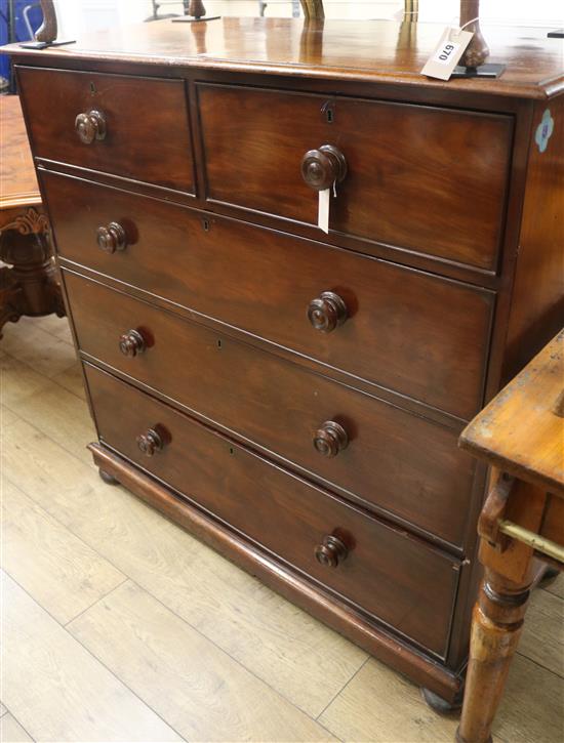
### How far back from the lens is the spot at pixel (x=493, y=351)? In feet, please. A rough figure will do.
roughly 5 feet

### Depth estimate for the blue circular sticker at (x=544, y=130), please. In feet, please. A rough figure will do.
roughly 5 feet

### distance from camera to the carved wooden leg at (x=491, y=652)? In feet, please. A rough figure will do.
roughly 5 feet

